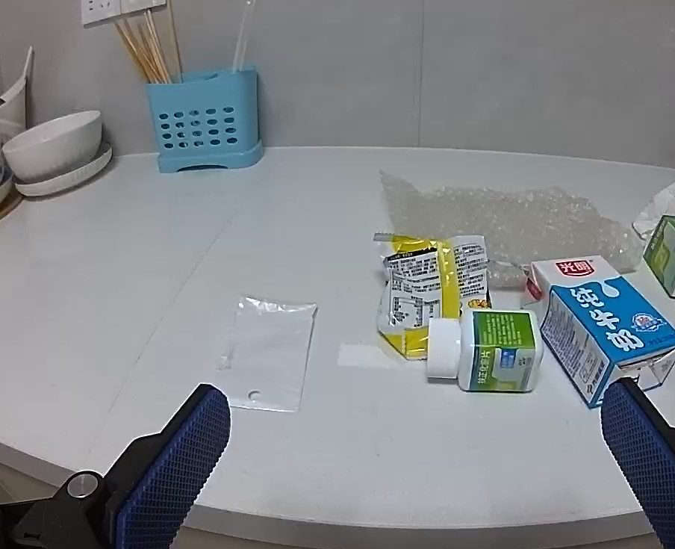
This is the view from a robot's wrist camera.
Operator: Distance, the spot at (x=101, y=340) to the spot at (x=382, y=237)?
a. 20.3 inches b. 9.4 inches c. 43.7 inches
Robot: b
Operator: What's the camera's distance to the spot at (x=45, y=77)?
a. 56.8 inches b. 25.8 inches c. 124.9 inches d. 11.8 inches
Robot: b
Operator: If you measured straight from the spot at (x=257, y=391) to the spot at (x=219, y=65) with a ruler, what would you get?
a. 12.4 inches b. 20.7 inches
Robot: b
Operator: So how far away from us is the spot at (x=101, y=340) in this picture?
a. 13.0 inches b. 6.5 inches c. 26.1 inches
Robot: a
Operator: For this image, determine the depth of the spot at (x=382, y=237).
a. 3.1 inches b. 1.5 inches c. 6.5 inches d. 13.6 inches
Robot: d
